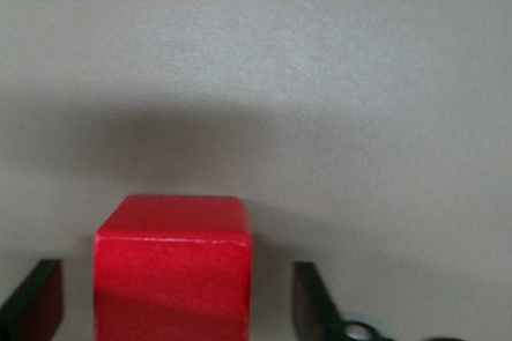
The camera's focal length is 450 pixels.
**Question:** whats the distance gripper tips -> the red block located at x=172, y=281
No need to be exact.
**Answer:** It measures 3 centimetres.

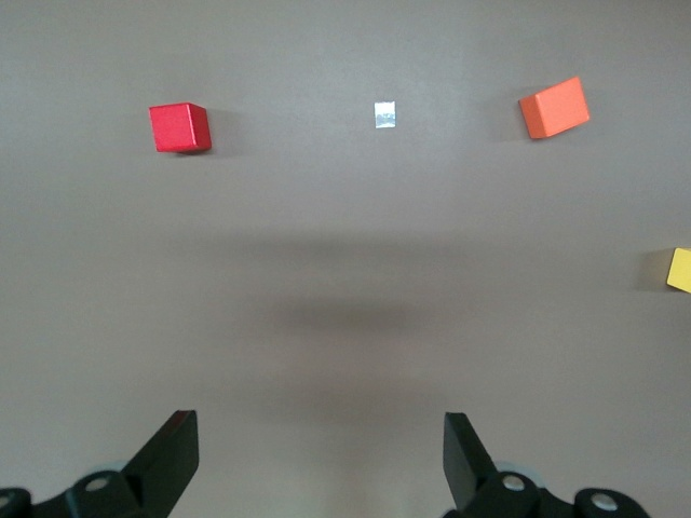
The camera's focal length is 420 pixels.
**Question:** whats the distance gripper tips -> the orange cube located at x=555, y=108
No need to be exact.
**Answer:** It measures 45 centimetres.

